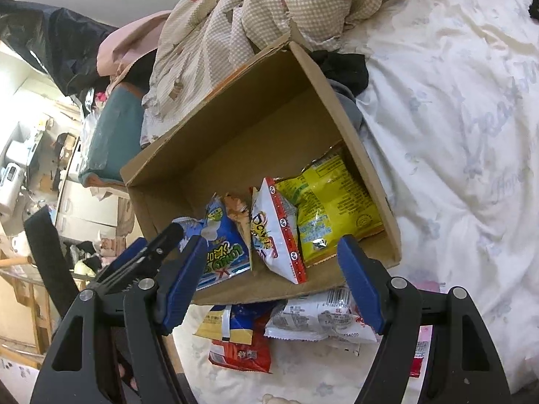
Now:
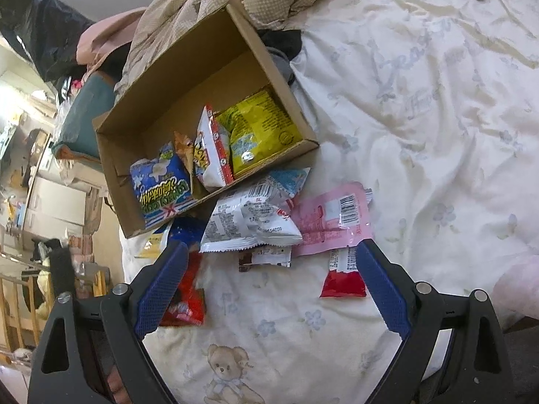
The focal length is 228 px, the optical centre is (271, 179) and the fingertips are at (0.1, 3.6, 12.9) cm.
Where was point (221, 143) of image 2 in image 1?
[289, 230]
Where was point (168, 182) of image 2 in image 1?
[220, 248]
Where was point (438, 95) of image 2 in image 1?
[524, 177]
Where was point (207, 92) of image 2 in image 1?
[261, 141]
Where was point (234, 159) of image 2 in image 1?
[304, 245]
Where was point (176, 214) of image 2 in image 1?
[234, 287]
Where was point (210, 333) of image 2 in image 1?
[266, 386]
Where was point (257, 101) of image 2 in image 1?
[331, 175]
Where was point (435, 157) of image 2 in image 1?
[509, 254]
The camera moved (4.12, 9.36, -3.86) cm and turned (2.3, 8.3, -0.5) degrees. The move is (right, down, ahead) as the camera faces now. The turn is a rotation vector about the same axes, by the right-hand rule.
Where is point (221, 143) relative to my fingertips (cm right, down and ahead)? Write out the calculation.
Same point in image 1: (289, 230)
Lens distortion: small
Corrected for the turn = (289, 230) rotated by (-2.3, -8.3, 0.5) degrees = (255, 240)
Shift in y = 240 - 143 = 97 px
Pixels from centre = 240 - 179 = 61 px
Depth = (focal length × move down - pixels from centre × move ahead) / shift = (228 × 9.36 - 61 × (-3.86)) / 97 = (2134.08 - (-235.46)) / 97 = 2369.54 / 97 = 24.4 cm
Right of the camera ≈ -5.5 cm
Down from the camera ≈ -4.0 cm
From the fingertips = (right, down, depth) - fingertips = (-5.5, -4.0, 24.4) - (0.1, 3.6, 12.9) = (-5.6, -7.6, 11.5) cm
Between the fingers? no
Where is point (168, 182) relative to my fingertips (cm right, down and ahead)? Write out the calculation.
Same point in image 1: (220, 248)
Lens distortion: small
Corrected for the turn = (220, 248) rotated by (-2.3, -8.3, 0.5) degrees = (182, 261)
Shift in y = 261 - 182 = 79 px
Pixels from centre = 261 - 179 = 82 px
Depth = (focal length × move down - pixels from centre × move ahead) / shift = (228 × 9.36 - 82 × (-3.86)) / 79 = (2134.08 - (-316.52)) / 79 = 2450.6 / 79 = 31.0 cm
Right of the camera ≈ -15.2 cm
Down from the camera ≈ 0.5 cm
From the fingertips = (right, down, depth) - fingertips = (-15.2, 0.5, 31.0) - (0.1, 3.6, 12.9) = (-15.3, -3.1, 18.1) cm
Between the fingers? no
